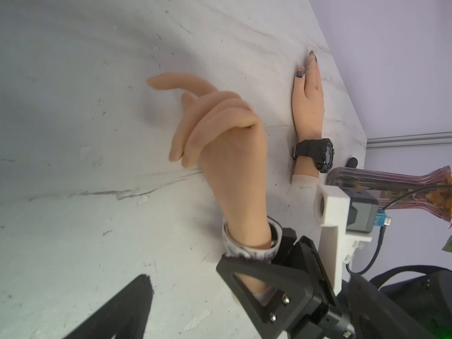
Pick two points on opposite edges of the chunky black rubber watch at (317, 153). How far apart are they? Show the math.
Actual span ~ 6.6 cm
Edges: (295, 147), (333, 158)
Span in pixels = sqrt((333 - 295)**2 + (158 - 147)**2) = 40 px
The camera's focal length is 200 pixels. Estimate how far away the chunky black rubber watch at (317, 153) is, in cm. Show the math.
Distance = focal length * actual span / span in pixels = 200 * 6.6 / 40 = 33.0 cm
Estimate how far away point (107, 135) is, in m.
0.158
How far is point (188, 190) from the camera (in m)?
0.213
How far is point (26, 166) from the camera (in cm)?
12.7
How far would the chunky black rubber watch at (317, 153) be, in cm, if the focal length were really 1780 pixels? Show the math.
Distance = focal length * actual span / span in pixels = 1780 * 6.6 / 40 = 293.7 cm
